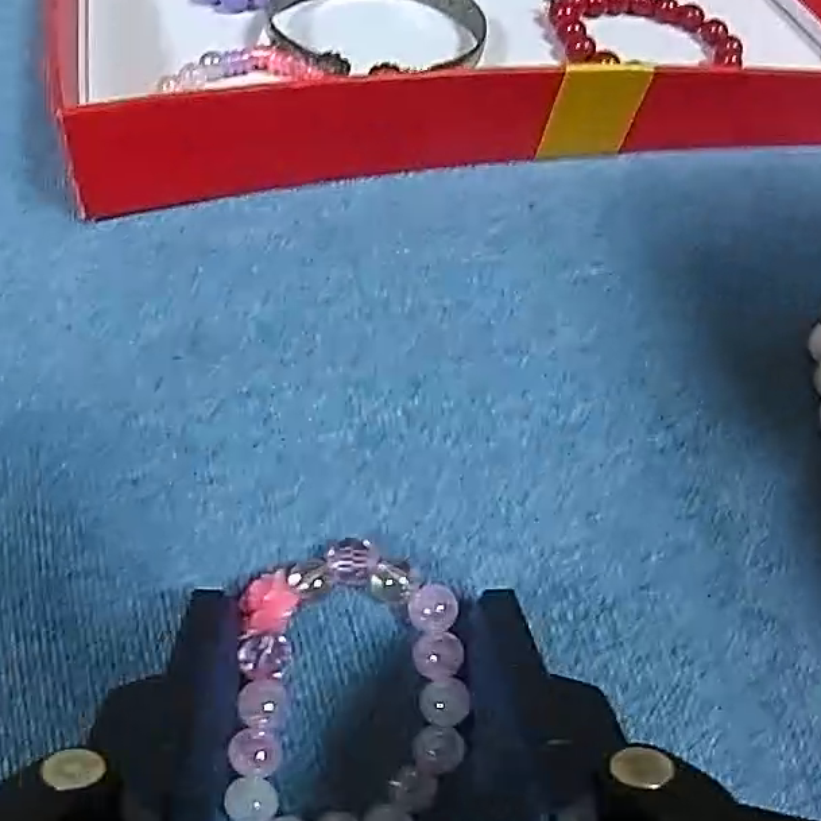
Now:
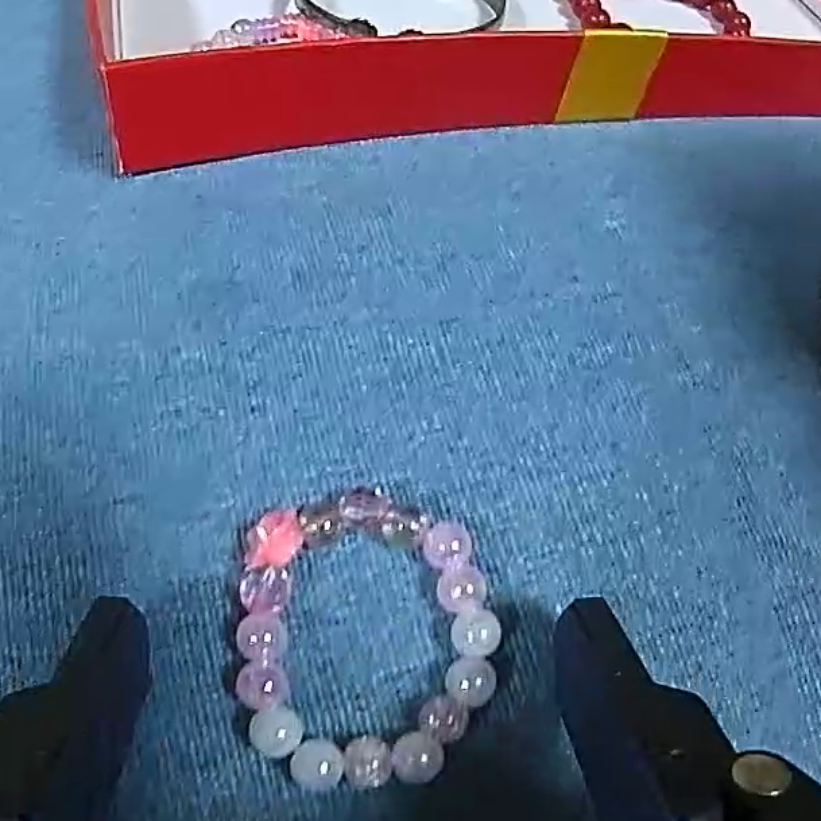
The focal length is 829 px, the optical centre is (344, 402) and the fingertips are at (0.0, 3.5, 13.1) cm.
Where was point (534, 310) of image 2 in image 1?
[508, 367]
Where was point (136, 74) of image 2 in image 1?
[96, 119]
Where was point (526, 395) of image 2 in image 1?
[497, 461]
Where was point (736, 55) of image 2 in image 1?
[725, 87]
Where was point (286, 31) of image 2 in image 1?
[257, 63]
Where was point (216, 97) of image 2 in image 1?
[180, 140]
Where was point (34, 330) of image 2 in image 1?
out of view
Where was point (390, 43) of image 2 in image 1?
[362, 82]
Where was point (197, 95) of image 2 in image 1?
[160, 138]
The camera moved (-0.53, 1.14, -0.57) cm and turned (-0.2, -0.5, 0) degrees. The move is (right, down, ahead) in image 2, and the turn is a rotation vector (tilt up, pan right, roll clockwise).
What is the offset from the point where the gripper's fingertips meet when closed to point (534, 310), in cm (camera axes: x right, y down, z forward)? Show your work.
Match in image 1: (508, 367)
Lens distortion: small
Corrected for the turn = (508, 367) rotated by (0.2, 0.5, 0) degrees = (516, 364)
Parallax in y = 364 - 310 = 54 px
Pixels from centre = 364 - 402 = -38 px
Depth = (focal length * move down - pixels from centre * move ahead) / parallax = (829 * 1.14 - (-38) * (-0.57)) / 54 = (945.06 - 21.66) / 54 = 923.4 / 54 = 17.1 cm
Right of the camera = (x - centre x) * depth / focal length = (534 - 344) * 17.1 / 829 = 3.9 cm
Down from the camera = (y - centre y) * depth / focal length = (310 - 402) * 17.1 / 829 = -1.9 cm
Offset = (right, down, depth) - fingertips = (3.9, -1.9, 17.1) - (0.0, 3.5, 13.1) = (3.9, -5.4, 4.0) cm
Would the fingertips close on that exact spot? no
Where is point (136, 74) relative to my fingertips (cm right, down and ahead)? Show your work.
Match in image 1: (96, 119)
Lens distortion: too large to triangulate
Depth ~ 16.6 cm
Right of the camera ~ -4.5 cm
Down from the camera ~ -7.1 cm
Offset = (right, down, depth) - fingertips = (-4.5, -7.1, 16.6) - (0.0, 3.5, 13.1) = (-4.5, -10.6, 3.5) cm
Would the fingertips close on that exact spot? no
